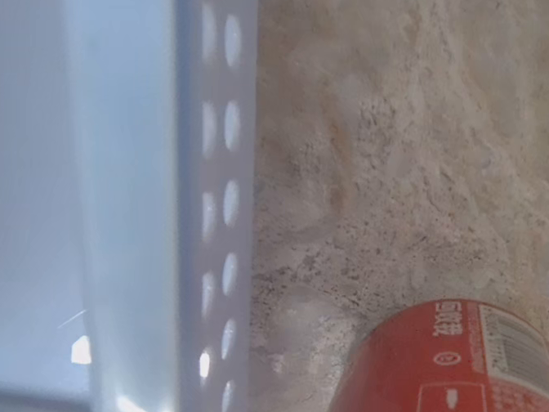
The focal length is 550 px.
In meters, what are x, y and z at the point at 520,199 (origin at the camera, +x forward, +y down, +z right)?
(0.129, -0.003, 0.061)

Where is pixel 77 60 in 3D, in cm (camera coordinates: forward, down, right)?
(6.5, -1.2, -1.7)

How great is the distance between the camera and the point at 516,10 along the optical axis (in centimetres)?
12.3

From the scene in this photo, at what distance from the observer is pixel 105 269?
69mm

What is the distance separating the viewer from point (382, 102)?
0.446ft

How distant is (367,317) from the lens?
5.74 inches

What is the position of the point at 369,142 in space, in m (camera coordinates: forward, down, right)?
(0.138, -0.014, 0.024)

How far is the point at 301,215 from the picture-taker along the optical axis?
14.6 cm

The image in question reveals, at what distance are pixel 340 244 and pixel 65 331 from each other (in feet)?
0.264

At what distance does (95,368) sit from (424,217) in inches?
3.46

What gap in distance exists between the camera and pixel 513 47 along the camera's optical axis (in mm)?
125

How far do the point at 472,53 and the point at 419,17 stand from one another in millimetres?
14

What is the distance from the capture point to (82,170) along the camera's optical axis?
67 millimetres

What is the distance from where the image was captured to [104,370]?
0.072 meters

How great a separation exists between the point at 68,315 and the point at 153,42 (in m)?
0.126

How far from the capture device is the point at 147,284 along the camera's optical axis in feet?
0.223
